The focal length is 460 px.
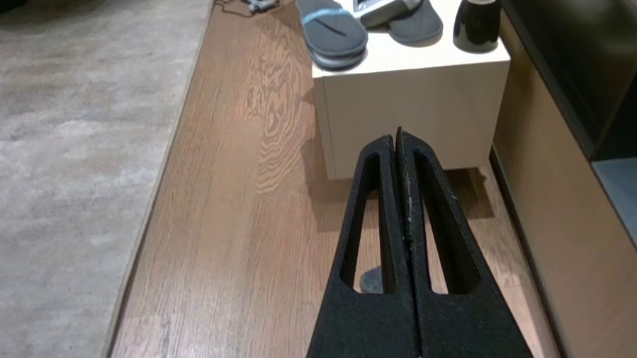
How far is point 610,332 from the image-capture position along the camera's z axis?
66.0 cm

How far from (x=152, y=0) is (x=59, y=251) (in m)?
1.23

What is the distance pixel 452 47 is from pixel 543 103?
0.20m

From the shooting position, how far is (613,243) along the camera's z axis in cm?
62.9

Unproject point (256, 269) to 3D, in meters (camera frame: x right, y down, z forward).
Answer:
(-0.138, 0.201, 1.050)

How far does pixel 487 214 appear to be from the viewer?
3.525 ft

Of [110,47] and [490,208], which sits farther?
[110,47]

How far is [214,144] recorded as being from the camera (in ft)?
4.39

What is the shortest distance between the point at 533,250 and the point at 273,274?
56.8cm

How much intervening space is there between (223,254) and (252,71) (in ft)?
2.36

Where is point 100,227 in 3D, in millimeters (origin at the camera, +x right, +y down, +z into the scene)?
(-537, 118, 1177)

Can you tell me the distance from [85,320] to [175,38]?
109.9 centimetres

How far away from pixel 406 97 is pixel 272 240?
466 mm

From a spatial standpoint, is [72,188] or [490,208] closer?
[490,208]

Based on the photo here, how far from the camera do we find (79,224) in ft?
3.91

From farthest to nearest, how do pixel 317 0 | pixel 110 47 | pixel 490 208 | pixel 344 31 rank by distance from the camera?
pixel 110 47 → pixel 490 208 → pixel 317 0 → pixel 344 31

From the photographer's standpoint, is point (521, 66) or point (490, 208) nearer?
point (521, 66)

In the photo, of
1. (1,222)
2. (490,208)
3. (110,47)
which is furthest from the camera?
(110,47)

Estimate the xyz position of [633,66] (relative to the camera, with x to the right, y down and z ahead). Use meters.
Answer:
(0.434, -0.155, 0.585)

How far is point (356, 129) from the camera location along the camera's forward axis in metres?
0.95

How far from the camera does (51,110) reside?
4.967ft

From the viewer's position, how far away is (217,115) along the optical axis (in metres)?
1.43

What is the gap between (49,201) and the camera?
125.5 centimetres
